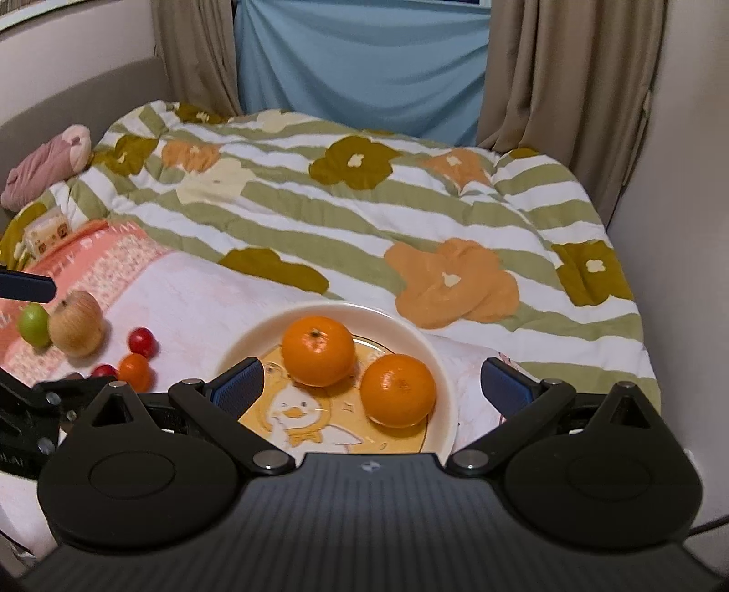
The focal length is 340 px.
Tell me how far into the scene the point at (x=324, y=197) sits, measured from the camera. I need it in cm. Approximately 82.9 centimeters.
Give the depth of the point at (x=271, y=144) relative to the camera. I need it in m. Looks like 1.048 meters.
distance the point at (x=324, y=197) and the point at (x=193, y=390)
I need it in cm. Around 78.5 centimeters.
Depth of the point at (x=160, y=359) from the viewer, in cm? 28.9 centimeters.
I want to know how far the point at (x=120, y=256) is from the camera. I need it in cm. Estimated at 39.6 centimeters.
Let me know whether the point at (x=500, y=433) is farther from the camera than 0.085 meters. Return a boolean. False
